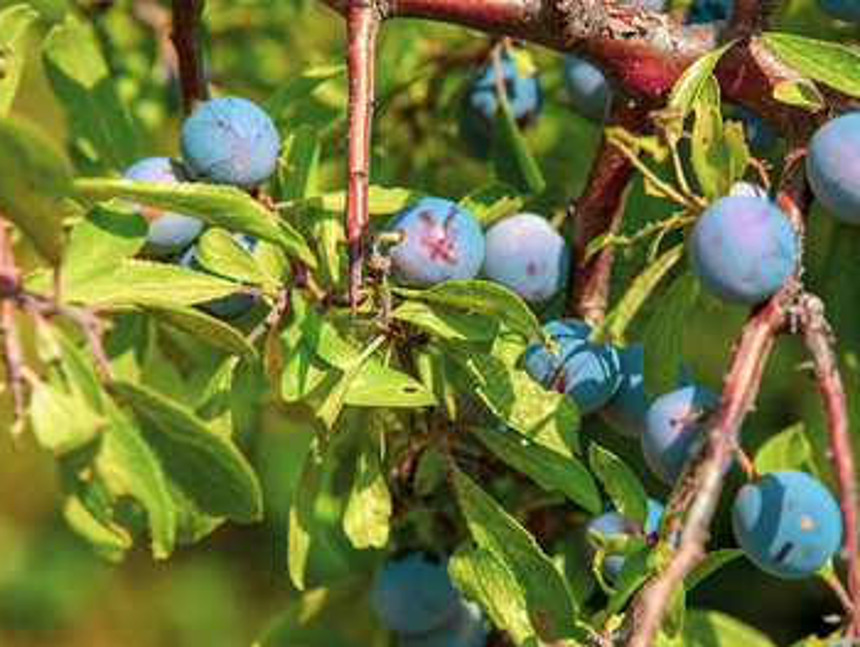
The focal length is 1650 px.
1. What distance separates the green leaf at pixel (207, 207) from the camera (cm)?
19.0 cm
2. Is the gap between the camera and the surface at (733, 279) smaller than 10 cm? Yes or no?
No
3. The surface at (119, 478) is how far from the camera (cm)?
18.2 cm
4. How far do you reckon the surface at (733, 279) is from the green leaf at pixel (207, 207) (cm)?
6.1 cm
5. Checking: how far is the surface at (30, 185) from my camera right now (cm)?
17.4 cm
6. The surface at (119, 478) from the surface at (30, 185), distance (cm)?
3.3 cm
